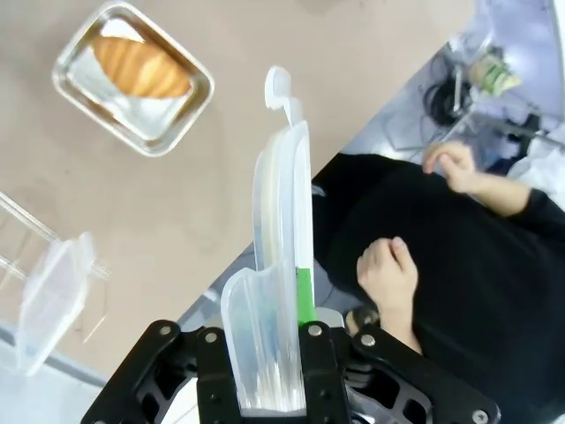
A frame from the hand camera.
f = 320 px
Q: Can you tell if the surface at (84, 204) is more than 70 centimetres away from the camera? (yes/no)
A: No.
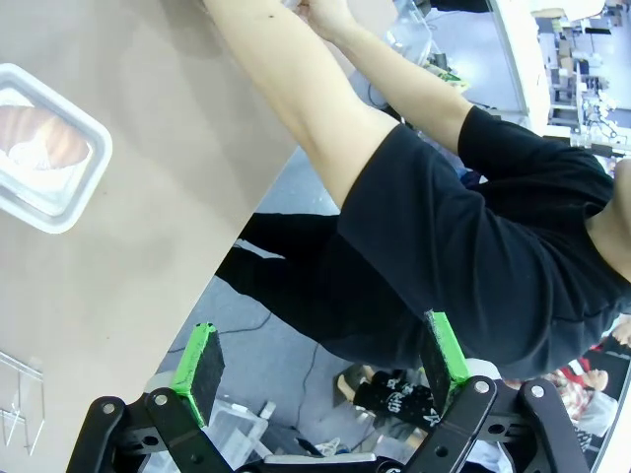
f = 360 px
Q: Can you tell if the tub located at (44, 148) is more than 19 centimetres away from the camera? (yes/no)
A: Yes.
